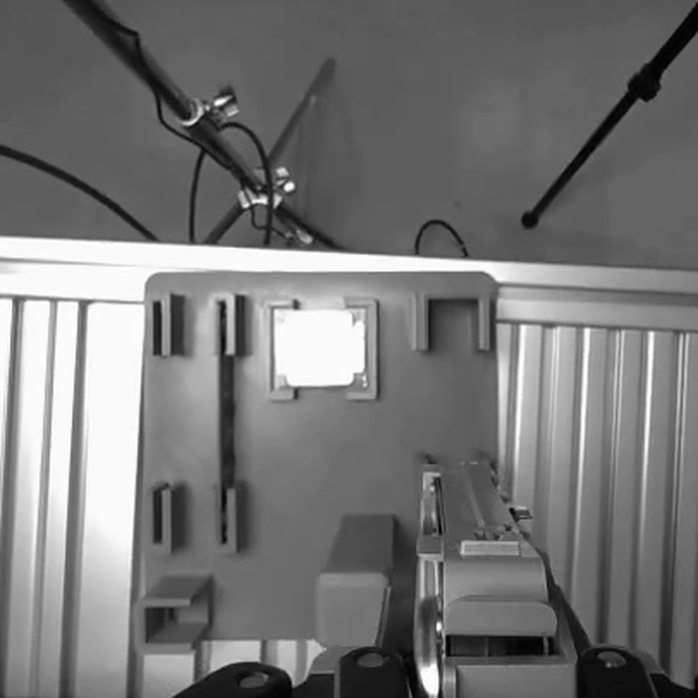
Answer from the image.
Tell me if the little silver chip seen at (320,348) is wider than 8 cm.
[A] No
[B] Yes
[A]
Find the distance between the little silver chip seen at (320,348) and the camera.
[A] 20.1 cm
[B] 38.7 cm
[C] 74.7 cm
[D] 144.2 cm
[B]
